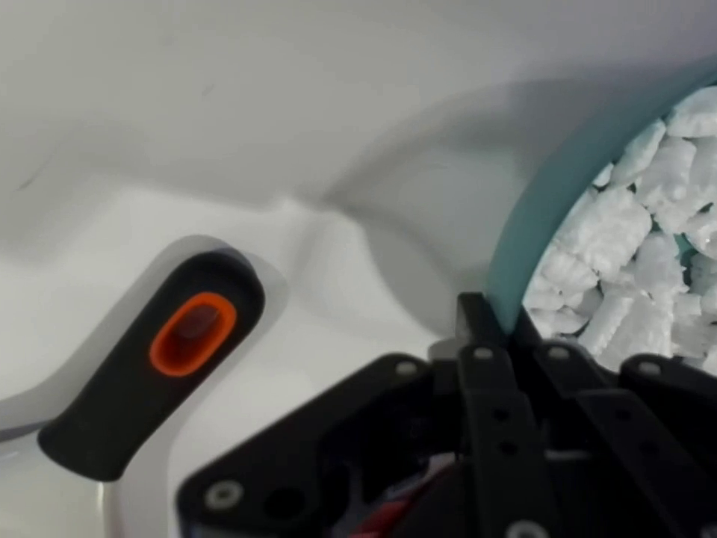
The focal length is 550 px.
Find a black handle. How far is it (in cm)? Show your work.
Pixel: (199, 316)
Edge pixels: (68, 468), (245, 262)
Apparent size = √((245 − 68)² + (468 − 262)²) = 272 px
Real size ≈ 10.4 cm
Distance = focal length × real size ÷ apparent size = 550 × 10.4 ÷ 272 = 21.0 cm
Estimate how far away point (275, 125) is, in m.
0.199
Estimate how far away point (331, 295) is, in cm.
23.3
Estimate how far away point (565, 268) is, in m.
0.195
